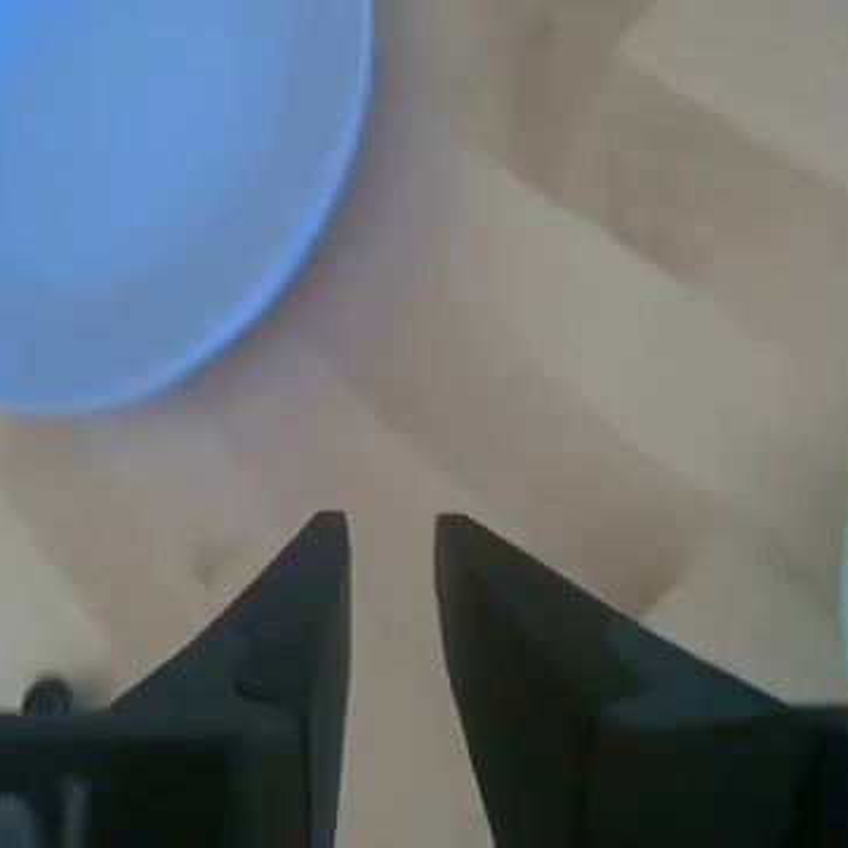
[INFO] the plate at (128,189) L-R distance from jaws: left: 10cm
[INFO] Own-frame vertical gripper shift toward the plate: up
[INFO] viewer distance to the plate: 34cm
